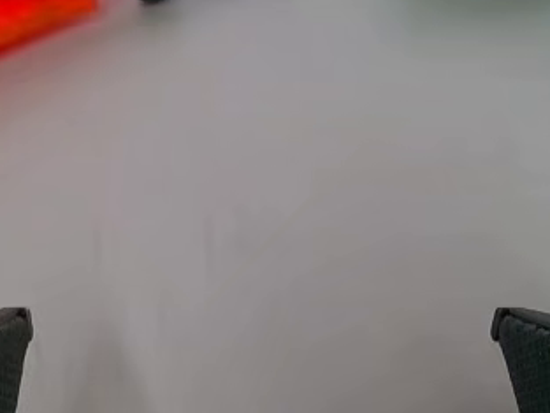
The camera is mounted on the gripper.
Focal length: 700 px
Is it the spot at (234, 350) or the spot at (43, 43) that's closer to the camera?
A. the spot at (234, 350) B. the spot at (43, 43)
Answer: A.
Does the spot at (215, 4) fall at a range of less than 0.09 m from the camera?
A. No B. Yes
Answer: A.
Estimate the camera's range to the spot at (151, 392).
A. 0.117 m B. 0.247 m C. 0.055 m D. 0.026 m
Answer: A.
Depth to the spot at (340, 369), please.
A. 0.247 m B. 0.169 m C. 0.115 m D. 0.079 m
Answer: C.
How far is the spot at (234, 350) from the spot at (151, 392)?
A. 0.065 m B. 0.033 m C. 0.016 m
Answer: C.
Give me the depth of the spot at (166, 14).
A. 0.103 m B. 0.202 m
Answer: B.
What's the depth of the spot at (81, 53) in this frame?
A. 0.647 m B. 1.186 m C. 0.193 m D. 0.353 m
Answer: C.
